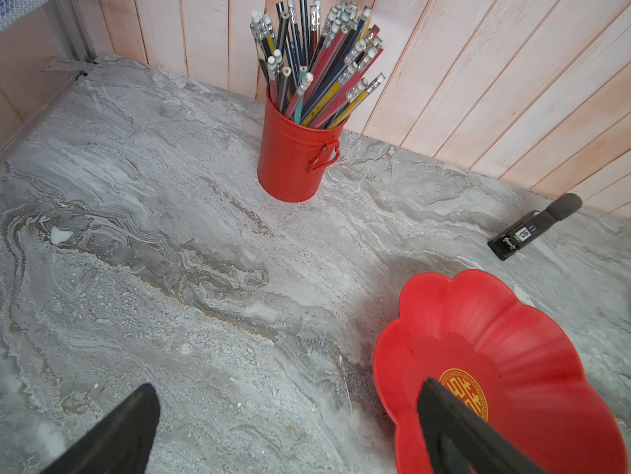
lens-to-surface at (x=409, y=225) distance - 16 in
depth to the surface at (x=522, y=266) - 17 in
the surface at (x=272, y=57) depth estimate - 8 in
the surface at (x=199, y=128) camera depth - 15 in
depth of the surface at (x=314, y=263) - 13 in
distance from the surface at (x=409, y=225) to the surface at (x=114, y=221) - 15 in
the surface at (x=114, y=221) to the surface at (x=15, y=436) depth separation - 4 in
